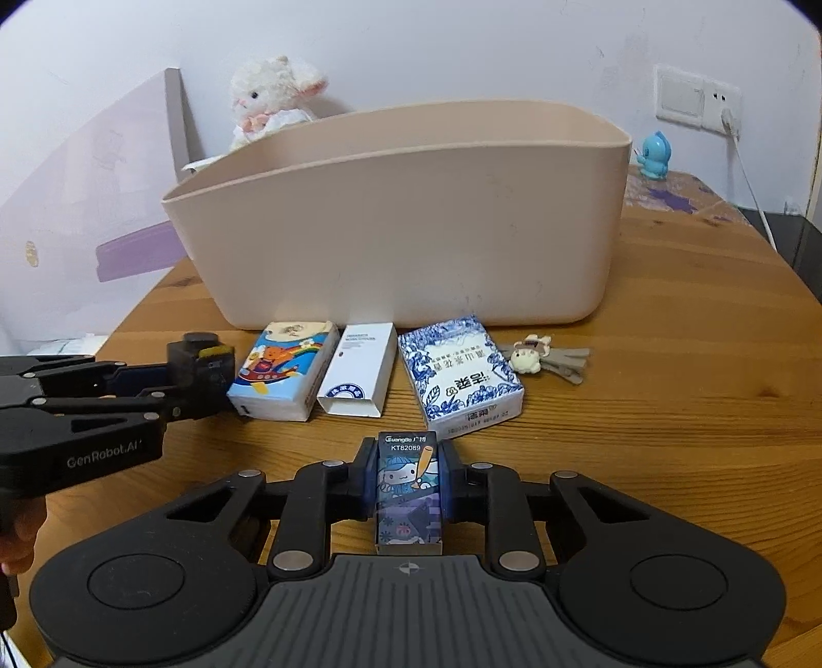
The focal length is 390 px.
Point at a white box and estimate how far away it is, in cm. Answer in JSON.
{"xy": [355, 384], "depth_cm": 20.4}
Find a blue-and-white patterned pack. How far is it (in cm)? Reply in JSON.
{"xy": [466, 388], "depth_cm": 18.0}
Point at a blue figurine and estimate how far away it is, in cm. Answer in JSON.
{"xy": [655, 156], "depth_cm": 40.5}
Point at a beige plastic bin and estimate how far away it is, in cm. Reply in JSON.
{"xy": [421, 214], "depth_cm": 17.5}
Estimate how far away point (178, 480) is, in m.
0.190
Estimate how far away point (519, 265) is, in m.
0.193
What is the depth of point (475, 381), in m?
0.182
